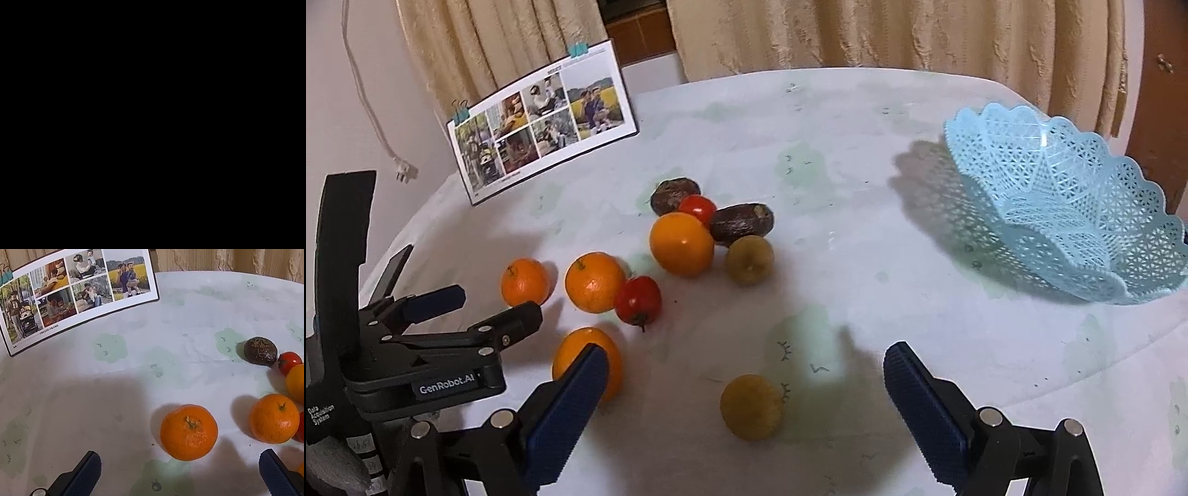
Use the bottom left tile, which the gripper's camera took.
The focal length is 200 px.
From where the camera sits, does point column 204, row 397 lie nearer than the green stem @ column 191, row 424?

No

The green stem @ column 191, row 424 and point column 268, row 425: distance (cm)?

5.5 centimetres

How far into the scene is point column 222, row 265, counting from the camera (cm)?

52.9 centimetres

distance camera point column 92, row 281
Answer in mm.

303 millimetres

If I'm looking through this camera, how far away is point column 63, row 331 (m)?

0.315 metres

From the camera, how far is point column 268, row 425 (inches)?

4.5 inches

